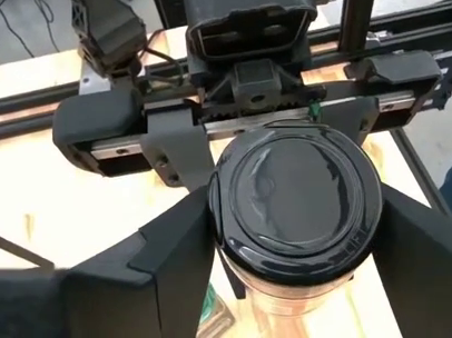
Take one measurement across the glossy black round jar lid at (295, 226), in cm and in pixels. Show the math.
True span: about 4.0 cm
Edges: (295, 123), (295, 285)
Span in pixels = 285 - 123 = 162 px
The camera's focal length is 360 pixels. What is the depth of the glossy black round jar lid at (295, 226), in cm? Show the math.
Depth = focal length * true span / span in pixels = 360 * 4.0 / 162 = 8.9 cm
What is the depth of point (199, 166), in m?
0.164
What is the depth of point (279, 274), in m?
0.078
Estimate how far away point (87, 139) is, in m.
0.154
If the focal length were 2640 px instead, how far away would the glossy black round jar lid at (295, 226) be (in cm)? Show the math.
Depth = focal length * true span / span in pixels = 2640 * 4.0 / 162 = 65.2 cm
